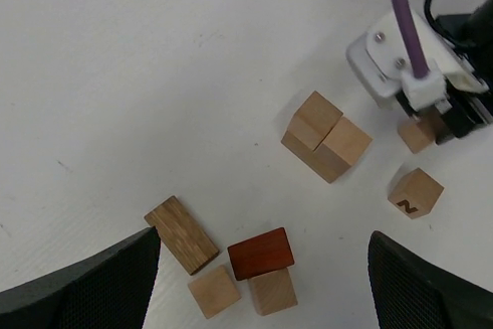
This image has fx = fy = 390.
Prompt: If someone meant to list the lone tan cube at x=416, y=192 and the paired blocks at x=325, y=135 from left to right but mistakenly went right to left, which would they name first, the paired blocks at x=325, y=135 or the lone tan cube at x=416, y=192?
Response: The lone tan cube.

Prompt: In photo terms, if a rope tied to the paired blocks at x=325, y=135 is pulled rightwards, does the paired blocks at x=325, y=135 move away from the centre or toward the centre?
Response: Away from the centre.

Prompt: Which edge of the image, right or left, is the lone tan cube at x=416, y=192 closer to than the gripper is?
Response: Right.

